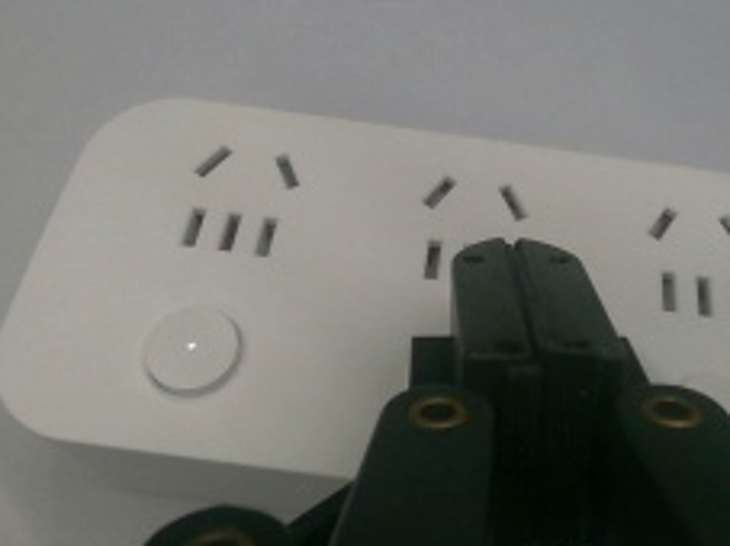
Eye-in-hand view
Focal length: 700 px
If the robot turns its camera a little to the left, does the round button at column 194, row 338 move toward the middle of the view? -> Yes.
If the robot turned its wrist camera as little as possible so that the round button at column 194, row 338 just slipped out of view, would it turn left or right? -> Right.
